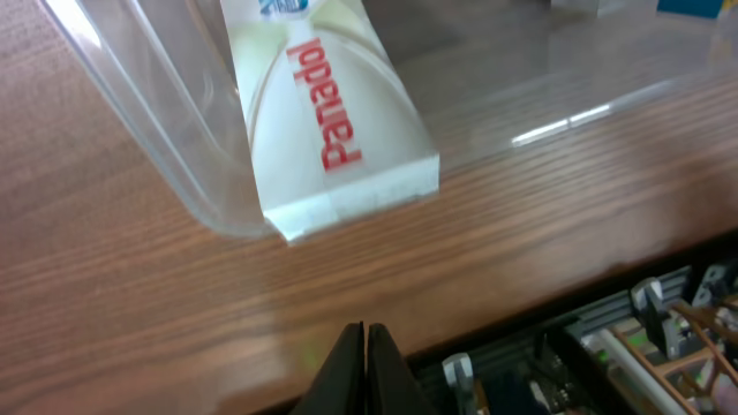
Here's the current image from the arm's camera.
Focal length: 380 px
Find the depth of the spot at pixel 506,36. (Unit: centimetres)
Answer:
~21.1 cm
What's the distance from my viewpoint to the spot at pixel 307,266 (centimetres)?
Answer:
~27.0 cm
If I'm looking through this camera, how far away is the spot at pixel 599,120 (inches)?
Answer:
~10.2 in
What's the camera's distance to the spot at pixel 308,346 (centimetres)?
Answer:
~31.9 cm
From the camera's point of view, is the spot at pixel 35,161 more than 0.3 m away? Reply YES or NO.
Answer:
NO
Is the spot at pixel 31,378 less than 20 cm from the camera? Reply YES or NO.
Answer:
NO
